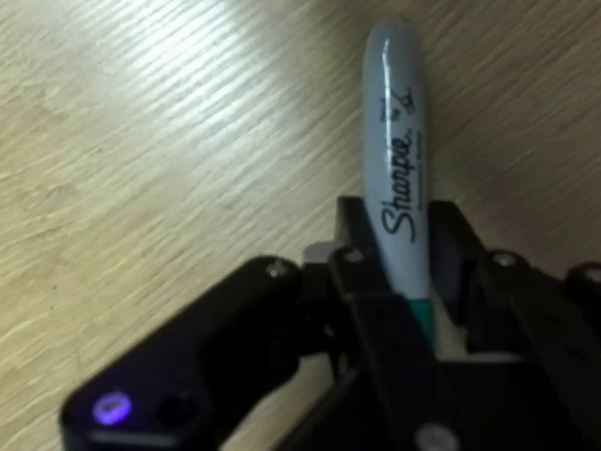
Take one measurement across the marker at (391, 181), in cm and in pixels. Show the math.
Physical size ≈ 1.8 cm
Edge pixels: (364, 182), (426, 180)
Size in the image = √((426 - 364)² + (182 - 180)²) = 62 px
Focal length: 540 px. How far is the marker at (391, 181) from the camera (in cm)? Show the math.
Depth = focal length · physical size / size in the image = 540 · 1.8 / 62 = 15.7 cm
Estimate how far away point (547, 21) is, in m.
0.20
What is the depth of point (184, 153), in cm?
19.8
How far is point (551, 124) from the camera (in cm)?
19.3
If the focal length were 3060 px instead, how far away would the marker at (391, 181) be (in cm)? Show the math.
Depth = focal length · physical size / size in the image = 3060 · 1.8 / 62 = 88.8 cm
